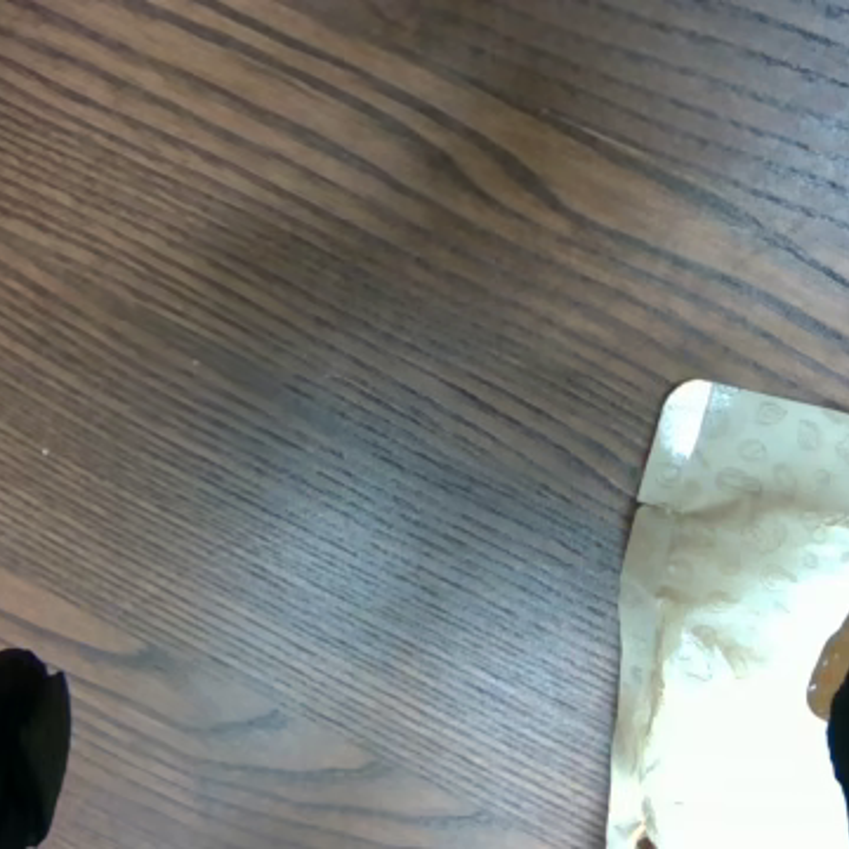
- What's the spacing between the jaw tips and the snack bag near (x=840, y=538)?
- 0.106 m
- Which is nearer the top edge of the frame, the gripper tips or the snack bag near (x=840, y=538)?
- the snack bag near (x=840, y=538)
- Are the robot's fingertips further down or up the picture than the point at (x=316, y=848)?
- up
